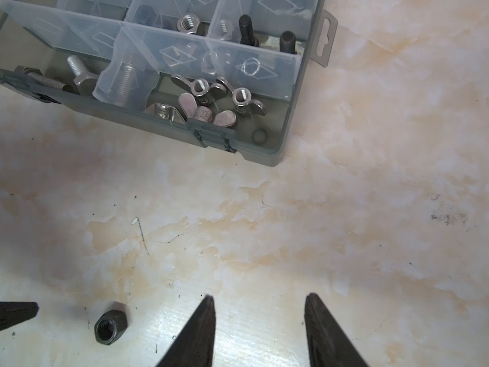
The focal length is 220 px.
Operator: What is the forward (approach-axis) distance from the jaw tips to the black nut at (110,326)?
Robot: Something like 0.051 meters.
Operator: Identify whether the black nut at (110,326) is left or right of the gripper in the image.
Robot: Left, I think.
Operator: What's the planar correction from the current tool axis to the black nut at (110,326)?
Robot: It's 0.123 meters left and 0.094 meters down.
